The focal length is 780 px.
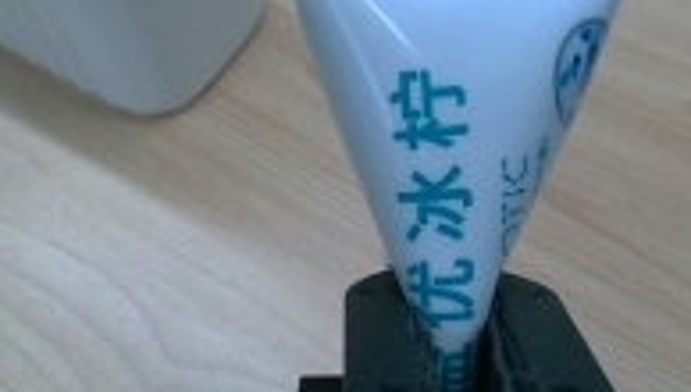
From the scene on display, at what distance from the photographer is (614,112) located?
0.265 metres

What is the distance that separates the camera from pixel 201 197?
9.91 inches

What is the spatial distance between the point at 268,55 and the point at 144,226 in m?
0.075

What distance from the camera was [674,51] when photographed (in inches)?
10.88

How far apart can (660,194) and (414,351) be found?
19.2 cm

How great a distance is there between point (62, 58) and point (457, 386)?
0.658ft

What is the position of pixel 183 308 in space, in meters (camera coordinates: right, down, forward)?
(-0.049, 0.034, 0.234)

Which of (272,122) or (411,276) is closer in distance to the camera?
(411,276)

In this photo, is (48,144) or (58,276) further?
(48,144)

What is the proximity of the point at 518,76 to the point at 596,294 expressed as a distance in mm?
172

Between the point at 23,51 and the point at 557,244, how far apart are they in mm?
185

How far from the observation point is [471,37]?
0.077 metres

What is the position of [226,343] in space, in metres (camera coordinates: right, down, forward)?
(-0.035, 0.044, 0.228)

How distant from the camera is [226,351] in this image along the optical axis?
0.227 m

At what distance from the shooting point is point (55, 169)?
0.846ft

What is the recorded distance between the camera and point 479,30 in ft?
0.252

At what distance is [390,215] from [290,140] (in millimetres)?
179

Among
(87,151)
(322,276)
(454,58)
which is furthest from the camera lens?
(87,151)

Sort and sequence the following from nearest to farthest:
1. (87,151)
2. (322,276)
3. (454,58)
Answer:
(454,58)
(322,276)
(87,151)

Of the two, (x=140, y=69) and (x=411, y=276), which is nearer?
(x=411, y=276)

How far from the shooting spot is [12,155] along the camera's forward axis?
261 millimetres

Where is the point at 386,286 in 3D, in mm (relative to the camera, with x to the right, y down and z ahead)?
(6, 12, 102)

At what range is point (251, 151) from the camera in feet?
0.852
